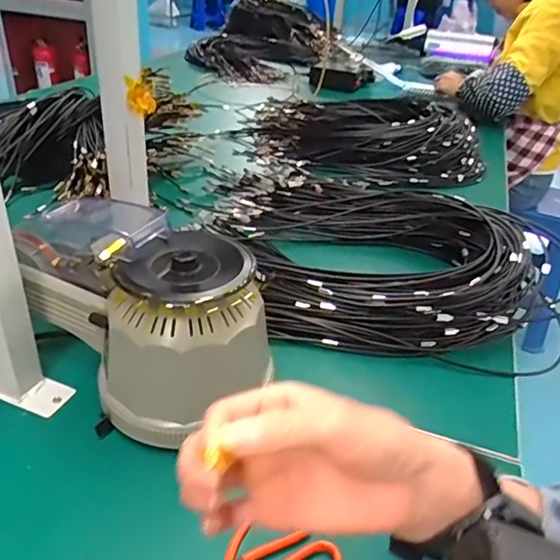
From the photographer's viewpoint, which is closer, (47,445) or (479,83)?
(47,445)

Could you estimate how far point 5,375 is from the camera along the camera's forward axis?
0.47 meters

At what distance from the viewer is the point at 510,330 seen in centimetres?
60.7

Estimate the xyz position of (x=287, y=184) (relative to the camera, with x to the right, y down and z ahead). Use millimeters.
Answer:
(12, -163, 886)

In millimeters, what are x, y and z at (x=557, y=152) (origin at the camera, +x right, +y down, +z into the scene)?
(816, -373, 1529)

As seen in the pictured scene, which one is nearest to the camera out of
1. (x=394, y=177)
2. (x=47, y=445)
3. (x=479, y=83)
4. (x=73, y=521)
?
(x=73, y=521)

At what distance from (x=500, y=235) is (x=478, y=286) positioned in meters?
0.12

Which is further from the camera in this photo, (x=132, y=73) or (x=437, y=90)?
(x=437, y=90)

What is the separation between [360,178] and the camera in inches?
40.81

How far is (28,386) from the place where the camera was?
1.577 feet

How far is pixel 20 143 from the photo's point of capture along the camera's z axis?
0.89m

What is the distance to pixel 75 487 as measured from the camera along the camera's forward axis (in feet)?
1.35

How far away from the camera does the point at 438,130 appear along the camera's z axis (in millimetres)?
1046

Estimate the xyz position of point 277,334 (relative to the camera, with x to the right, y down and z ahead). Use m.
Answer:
(-0.002, 0.061, 0.584)

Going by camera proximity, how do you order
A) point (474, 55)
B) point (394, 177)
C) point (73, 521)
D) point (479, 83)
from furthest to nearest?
point (474, 55) > point (479, 83) > point (394, 177) > point (73, 521)

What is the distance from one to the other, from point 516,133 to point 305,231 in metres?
1.01

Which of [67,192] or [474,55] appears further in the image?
[474,55]

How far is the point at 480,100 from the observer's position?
1387 millimetres

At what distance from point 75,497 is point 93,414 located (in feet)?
0.27

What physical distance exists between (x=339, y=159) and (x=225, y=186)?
25.8 cm

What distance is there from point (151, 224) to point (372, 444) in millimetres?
307

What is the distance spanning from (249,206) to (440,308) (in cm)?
39.3

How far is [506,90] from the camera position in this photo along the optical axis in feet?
4.45
